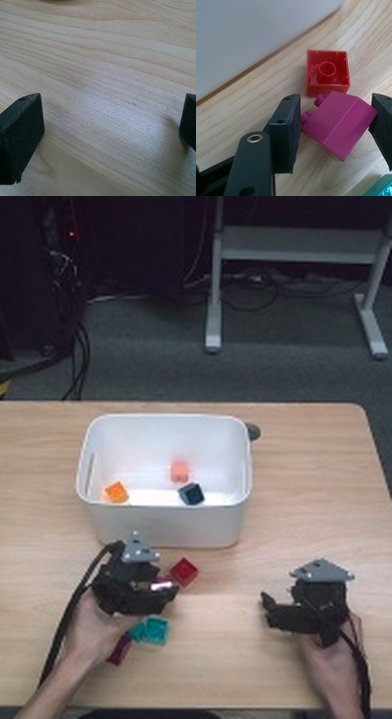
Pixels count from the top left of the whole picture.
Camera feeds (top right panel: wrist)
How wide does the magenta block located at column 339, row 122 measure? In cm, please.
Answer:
Maybe 3.1 centimetres.
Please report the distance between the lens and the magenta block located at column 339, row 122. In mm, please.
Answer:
Its depth is about 89 millimetres.
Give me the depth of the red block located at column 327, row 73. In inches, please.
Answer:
Depth: 5.3 inches.
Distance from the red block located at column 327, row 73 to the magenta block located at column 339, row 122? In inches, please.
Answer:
I get 2.2 inches.
